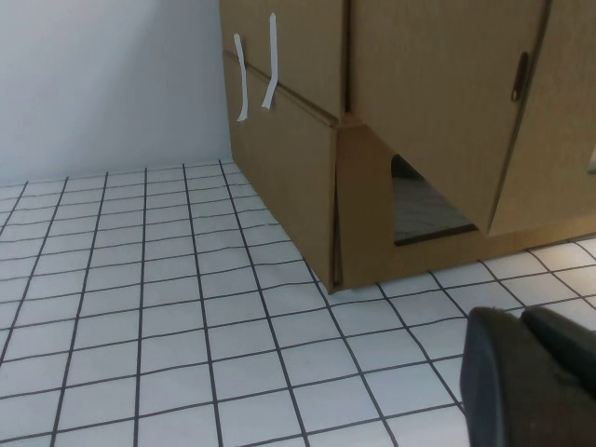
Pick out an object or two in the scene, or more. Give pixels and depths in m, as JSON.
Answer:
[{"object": "pale wall", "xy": [111, 84], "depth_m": 0.673}]

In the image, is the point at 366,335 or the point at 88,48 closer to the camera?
the point at 366,335

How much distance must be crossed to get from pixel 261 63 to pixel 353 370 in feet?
1.008

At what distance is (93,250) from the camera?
540mm

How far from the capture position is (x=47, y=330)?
0.429 metres

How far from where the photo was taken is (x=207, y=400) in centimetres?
35.6

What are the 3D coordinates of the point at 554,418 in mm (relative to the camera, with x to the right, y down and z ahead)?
(35, 25, 76)

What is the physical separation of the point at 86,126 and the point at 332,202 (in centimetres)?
40.0

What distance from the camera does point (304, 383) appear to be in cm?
36.7

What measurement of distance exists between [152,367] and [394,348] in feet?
0.548

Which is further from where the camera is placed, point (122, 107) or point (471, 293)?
point (122, 107)

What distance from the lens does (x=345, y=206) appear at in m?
0.423

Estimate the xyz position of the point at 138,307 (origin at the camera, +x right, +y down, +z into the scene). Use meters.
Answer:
(-0.123, 0.061, 0.450)

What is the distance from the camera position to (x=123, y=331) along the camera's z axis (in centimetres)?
42.4

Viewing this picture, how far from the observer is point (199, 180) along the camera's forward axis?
69.1cm

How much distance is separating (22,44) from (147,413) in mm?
474

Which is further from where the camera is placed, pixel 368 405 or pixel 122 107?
pixel 122 107

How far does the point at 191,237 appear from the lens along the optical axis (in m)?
0.554
